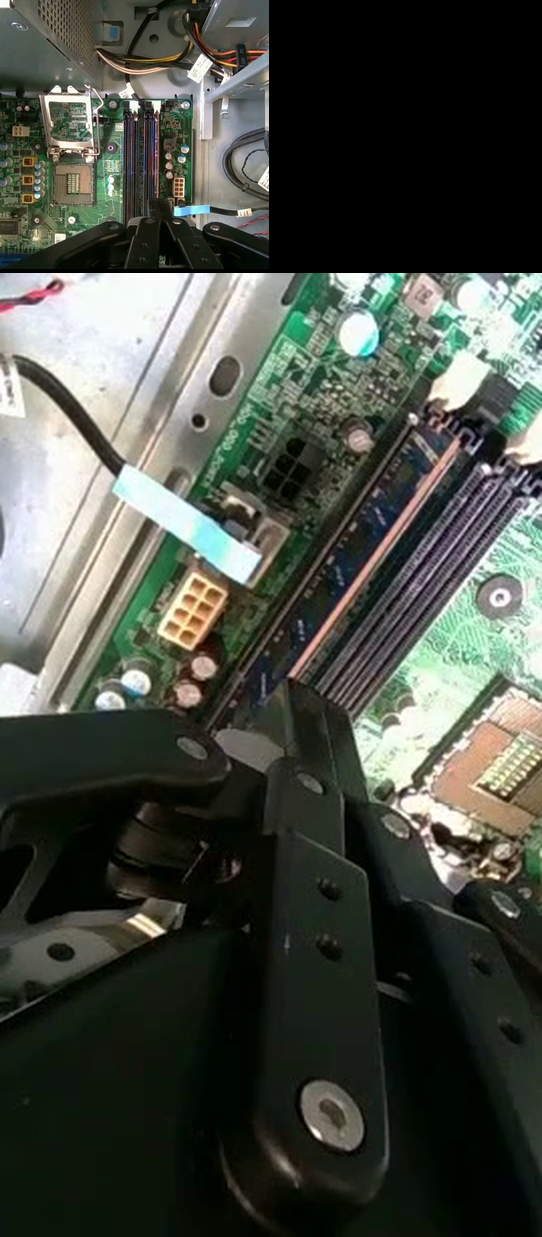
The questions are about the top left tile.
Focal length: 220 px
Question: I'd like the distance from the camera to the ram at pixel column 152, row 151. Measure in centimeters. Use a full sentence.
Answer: The camera sees the ram at pixel column 152, row 151 at a depth of 21.5 centimeters.

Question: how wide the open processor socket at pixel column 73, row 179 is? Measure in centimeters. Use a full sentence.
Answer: The estimated width of the open processor socket at pixel column 73, row 179 is 4.0 centimeters.

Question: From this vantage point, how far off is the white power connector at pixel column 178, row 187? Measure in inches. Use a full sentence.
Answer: The distance from the camera to the white power connector at pixel column 178, row 187 is 8.2 inches.

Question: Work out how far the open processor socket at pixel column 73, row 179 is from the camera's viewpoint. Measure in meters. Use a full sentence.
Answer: The depth of the open processor socket at pixel column 73, row 179 is 0.223 meters.

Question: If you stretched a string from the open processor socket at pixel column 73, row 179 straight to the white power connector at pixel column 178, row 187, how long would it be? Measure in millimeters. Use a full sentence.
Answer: The distance of the open processor socket at pixel column 73, row 179 from the white power connector at pixel column 178, row 187 is about 105 millimeters.

